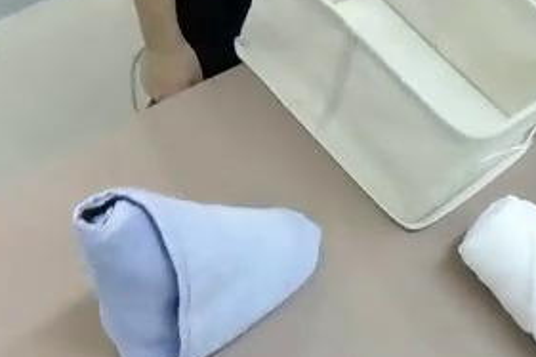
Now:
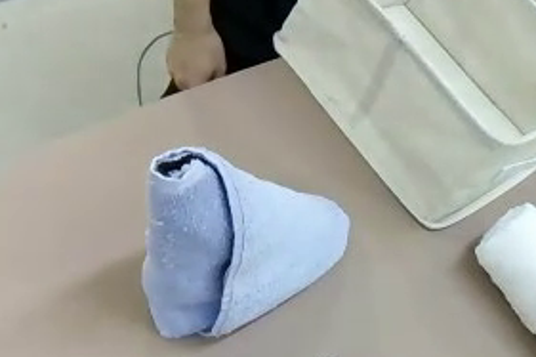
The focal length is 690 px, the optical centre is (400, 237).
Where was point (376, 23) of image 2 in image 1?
[330, 20]
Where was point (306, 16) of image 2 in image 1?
[261, 18]
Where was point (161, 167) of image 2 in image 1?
[85, 214]
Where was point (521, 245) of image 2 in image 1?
[505, 242]
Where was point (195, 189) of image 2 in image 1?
[123, 233]
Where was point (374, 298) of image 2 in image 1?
[353, 310]
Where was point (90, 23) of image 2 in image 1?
[81, 33]
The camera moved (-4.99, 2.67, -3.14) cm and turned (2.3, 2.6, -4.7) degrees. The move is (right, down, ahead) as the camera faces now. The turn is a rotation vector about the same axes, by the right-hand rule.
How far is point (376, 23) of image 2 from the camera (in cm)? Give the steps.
Match in image 1: (330, 20)
Lens distortion: too large to triangulate
Depth ≈ 60.2 cm
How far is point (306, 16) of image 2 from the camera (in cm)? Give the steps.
Match in image 1: (261, 18)
Lens distortion: too large to triangulate
Depth ≈ 66.3 cm
